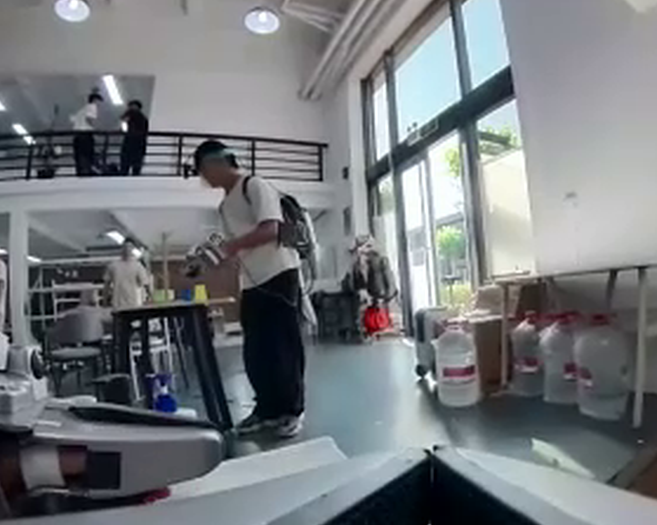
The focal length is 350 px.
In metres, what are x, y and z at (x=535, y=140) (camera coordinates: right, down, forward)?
(1.512, -0.960, 2.305)

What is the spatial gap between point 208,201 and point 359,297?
2925 millimetres

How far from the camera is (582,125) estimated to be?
1.91m

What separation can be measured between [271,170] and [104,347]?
4389 millimetres

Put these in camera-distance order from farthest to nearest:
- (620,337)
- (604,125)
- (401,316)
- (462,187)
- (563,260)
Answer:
(401,316)
(462,187)
(563,260)
(604,125)
(620,337)

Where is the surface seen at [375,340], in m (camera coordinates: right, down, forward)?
(0.624, 1.077, 4.857)

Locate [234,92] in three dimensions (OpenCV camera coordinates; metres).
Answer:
(-1.799, -3.027, 6.339)

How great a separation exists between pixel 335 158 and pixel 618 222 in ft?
17.06

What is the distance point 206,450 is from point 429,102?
473.3 cm

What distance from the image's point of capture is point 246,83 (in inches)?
252.00

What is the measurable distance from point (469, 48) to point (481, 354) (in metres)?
3.36

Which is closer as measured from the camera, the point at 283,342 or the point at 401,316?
the point at 283,342

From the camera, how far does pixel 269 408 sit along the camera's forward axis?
6.421 feet

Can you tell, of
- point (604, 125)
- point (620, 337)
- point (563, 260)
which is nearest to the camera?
point (620, 337)

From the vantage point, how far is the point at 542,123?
2229 mm

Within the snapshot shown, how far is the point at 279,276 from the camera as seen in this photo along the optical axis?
188.9cm

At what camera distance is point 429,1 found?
4.02m

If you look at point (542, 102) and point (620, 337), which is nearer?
point (620, 337)

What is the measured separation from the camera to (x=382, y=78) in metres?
5.39

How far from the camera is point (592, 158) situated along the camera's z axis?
1860 mm

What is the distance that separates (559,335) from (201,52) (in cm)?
711.6

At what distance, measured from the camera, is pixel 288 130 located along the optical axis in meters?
6.64

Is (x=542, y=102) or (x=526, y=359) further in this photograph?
(x=542, y=102)
